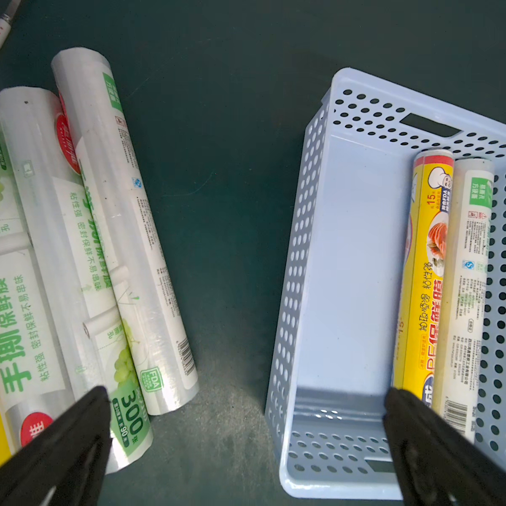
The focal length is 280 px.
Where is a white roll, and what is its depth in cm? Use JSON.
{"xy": [133, 254], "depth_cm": 23.7}
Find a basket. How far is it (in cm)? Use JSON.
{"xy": [378, 122], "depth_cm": 30.2}
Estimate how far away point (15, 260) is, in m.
0.220
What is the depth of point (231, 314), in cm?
29.7
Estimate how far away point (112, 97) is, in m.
0.251
